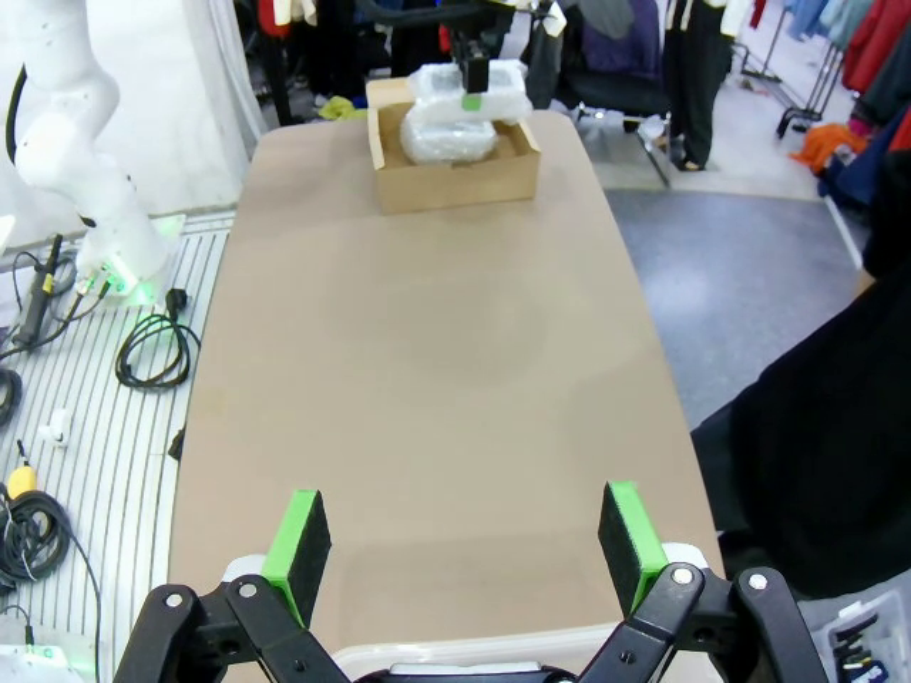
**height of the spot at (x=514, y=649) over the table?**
roughly 0.084 m

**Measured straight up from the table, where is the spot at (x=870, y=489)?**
roughly 0.085 m

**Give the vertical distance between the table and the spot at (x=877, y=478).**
roughly 0.102 m

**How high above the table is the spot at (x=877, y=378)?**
roughly 0.162 m

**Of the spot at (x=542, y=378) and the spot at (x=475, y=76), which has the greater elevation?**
the spot at (x=475, y=76)

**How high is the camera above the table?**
roughly 0.524 m

